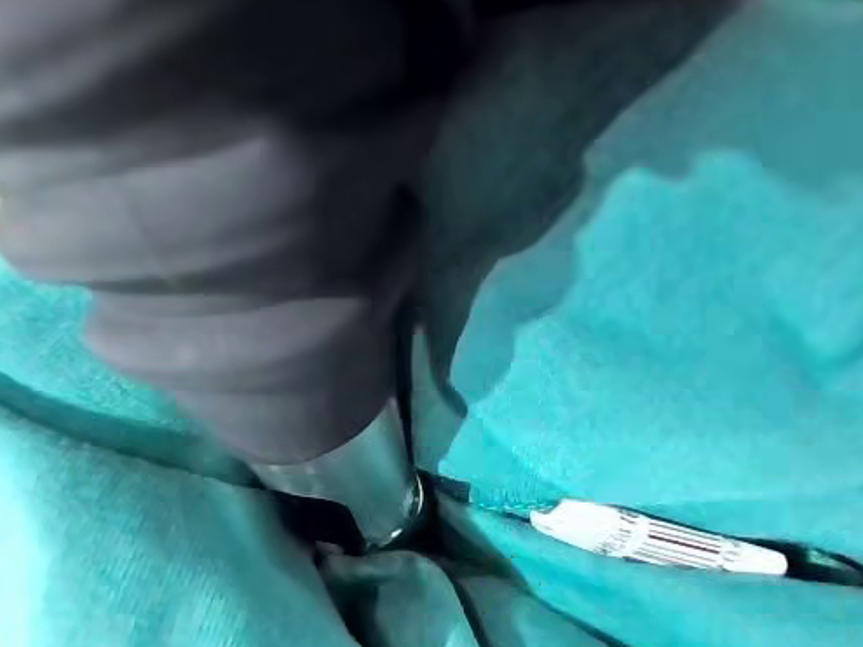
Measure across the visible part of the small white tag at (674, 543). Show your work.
Actual size ≈ 4.2 cm
Endpoints: (530, 515), (786, 566)
Size in pixels = √((786 - 530)² + (566 - 515)²) = 261 px
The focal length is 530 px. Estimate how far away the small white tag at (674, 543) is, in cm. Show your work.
Distance from the camera = focal length · actual size / size in pixels = 530 · 4.2 / 261 = 8.5 cm
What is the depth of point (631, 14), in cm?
6.5
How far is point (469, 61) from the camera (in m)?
0.067
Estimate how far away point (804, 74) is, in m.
0.065
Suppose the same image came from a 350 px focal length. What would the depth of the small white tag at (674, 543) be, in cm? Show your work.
Distance from the camera = focal length · actual size / size in pixels = 350 · 4.2 / 261 = 5.6 cm
